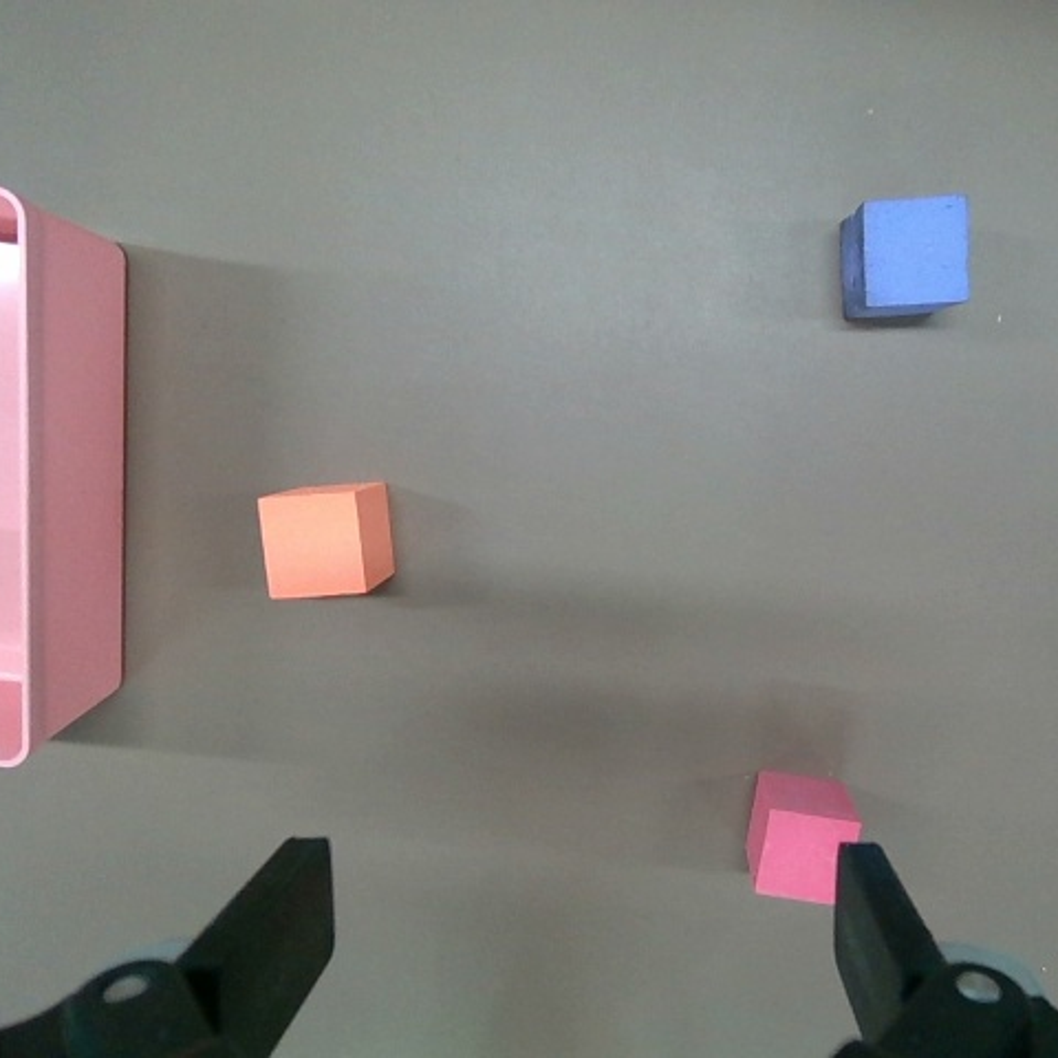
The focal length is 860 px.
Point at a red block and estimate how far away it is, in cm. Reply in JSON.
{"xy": [803, 816], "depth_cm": 53.7}
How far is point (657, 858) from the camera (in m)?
0.601
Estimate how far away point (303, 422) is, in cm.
55.7
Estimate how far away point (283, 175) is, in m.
0.533
